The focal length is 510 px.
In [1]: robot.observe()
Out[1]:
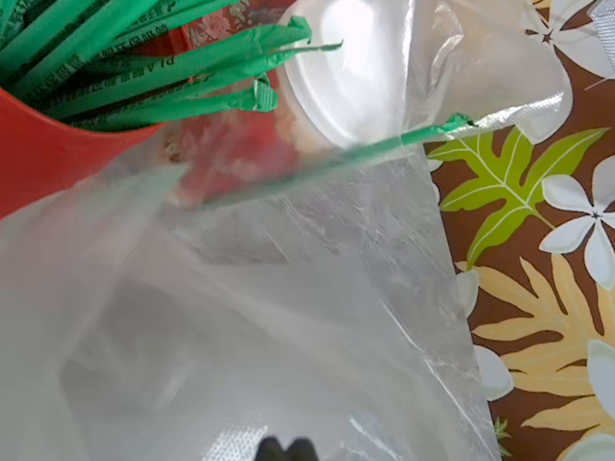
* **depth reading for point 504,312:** 74 cm.
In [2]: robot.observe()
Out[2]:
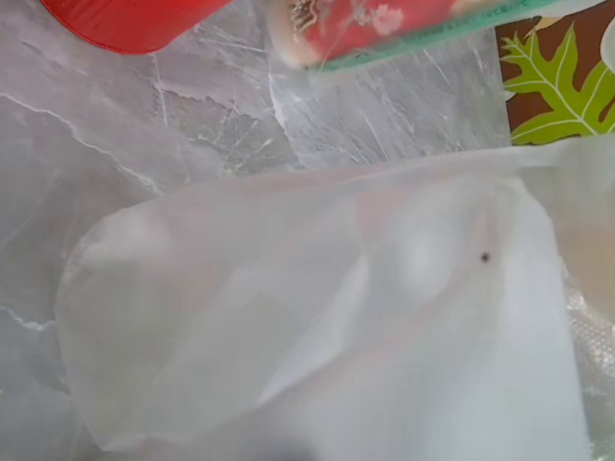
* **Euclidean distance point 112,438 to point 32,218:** 10 cm.
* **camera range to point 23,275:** 22 cm.
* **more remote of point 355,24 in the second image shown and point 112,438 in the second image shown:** Point 355,24 in the second image shown.
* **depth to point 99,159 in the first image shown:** 21 cm.
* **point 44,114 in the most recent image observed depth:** 23 cm.
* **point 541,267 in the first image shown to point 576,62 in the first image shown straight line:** 26 cm.
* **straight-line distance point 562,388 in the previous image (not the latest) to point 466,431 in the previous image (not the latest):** 15 cm.
